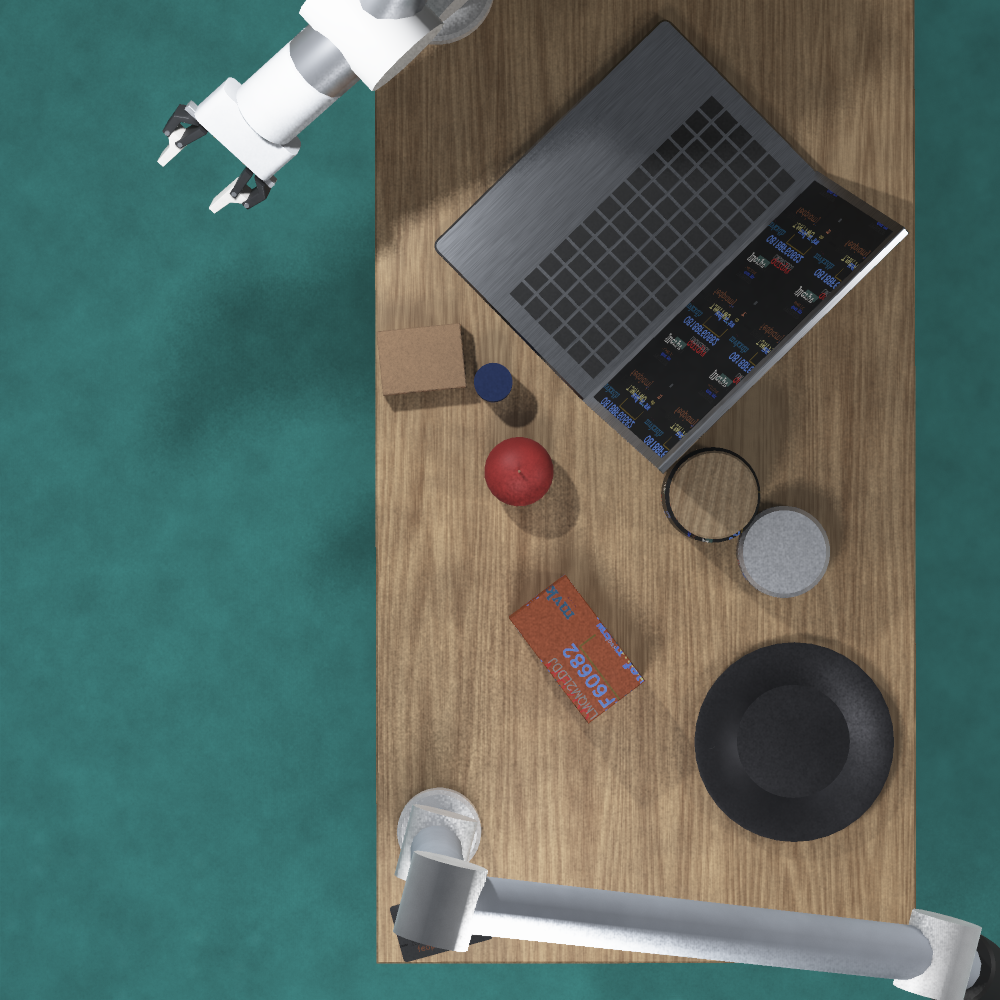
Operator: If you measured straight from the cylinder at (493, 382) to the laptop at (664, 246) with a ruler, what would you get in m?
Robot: I get 0.21 m.
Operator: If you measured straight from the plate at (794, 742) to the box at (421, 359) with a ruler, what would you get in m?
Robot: I get 0.50 m.
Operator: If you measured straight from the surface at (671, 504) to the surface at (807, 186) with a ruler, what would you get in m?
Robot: I get 0.33 m.
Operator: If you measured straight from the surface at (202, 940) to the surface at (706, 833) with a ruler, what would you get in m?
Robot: I get 1.02 m.
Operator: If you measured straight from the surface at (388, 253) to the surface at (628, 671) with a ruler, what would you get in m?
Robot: I get 0.45 m.
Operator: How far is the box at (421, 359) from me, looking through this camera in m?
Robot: Approximately 3.39 m.
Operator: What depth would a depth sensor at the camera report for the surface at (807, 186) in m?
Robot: The surface at (807, 186) sits about 3.40 m away.
